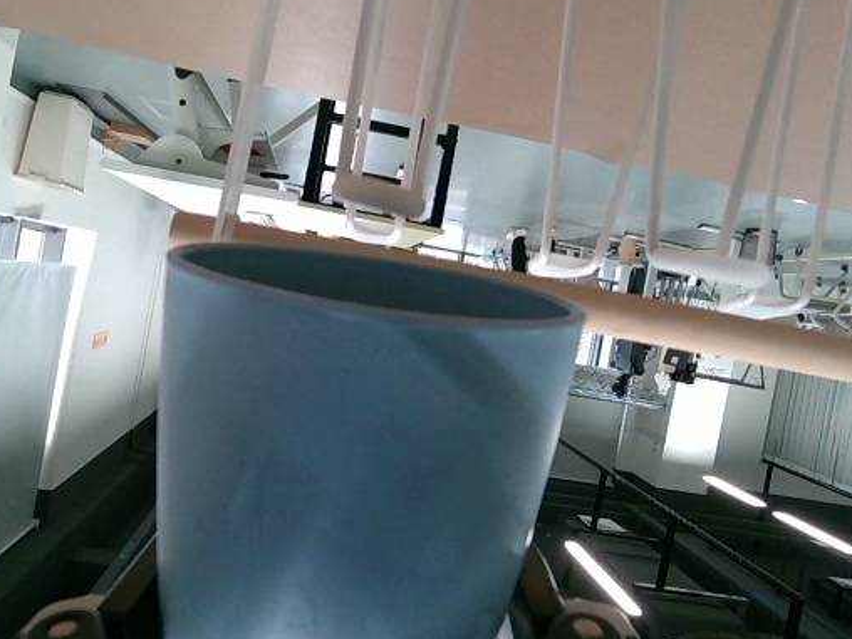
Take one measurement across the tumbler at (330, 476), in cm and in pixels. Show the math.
Real size ≈ 6.9 cm
Edges: (159, 467), (544, 488)
Apparent size = √((544 - 159)² + (488 - 467)²) = 386 px
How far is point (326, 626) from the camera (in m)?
0.106
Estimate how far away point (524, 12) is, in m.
0.372
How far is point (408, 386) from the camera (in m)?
0.095
